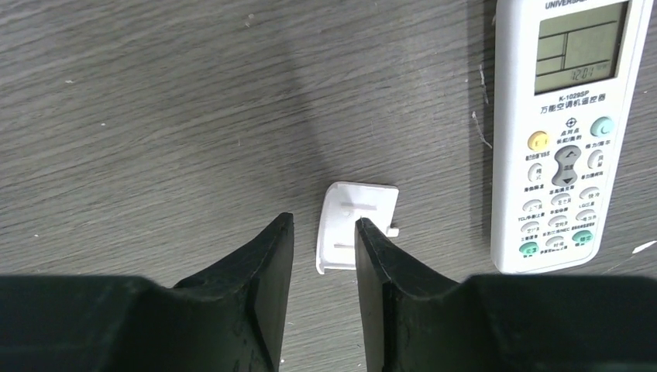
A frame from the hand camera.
<question>between the spot at x=398, y=193 and the spot at x=462, y=312 which is further from camera</question>
<answer>the spot at x=398, y=193</answer>
<question>Does the gap between the lens and the spot at x=449, y=197 exceed 30 cm?</question>
<answer>no</answer>
<question>The spot at x=80, y=244 is it farther from camera than the spot at x=341, y=61?</question>
<answer>yes</answer>
<question>How far off is the spot at x=398, y=193 from the spot at x=341, y=61?</question>
<answer>6.6 cm</answer>
<question>The spot at x=174, y=56 — depth?</question>
<answer>12.6 cm</answer>
<question>Could you estimate how far the spot at x=260, y=141 is from the camera?</question>
<answer>14.4 cm</answer>
<question>Can you estimate how far the spot at x=449, y=197 is from the spot at x=80, y=244?</question>
<answer>18.0 cm</answer>
